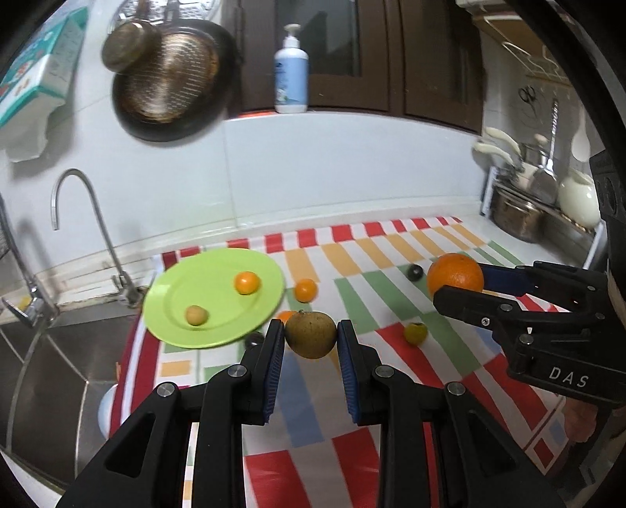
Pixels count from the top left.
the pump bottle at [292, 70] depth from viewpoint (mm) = 313
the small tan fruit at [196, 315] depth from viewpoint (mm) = 272
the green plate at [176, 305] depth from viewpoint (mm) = 311
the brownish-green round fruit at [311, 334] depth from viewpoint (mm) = 114
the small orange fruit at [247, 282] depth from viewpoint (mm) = 323
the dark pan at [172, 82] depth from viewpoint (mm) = 230
